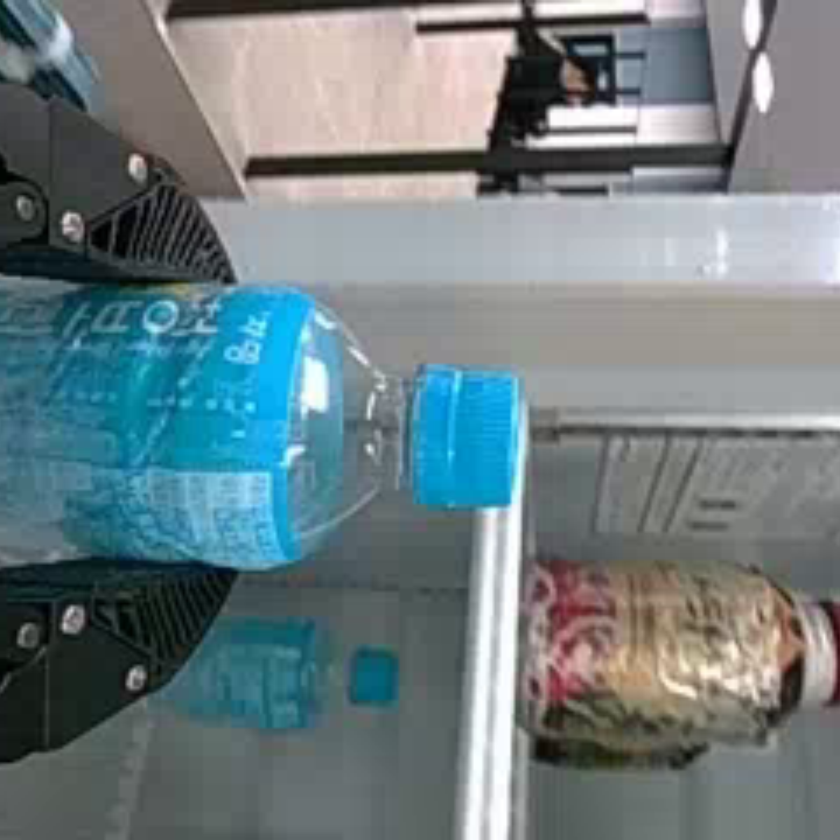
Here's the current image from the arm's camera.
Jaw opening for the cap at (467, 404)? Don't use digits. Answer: two centimetres
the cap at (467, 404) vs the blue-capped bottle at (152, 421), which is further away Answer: the cap
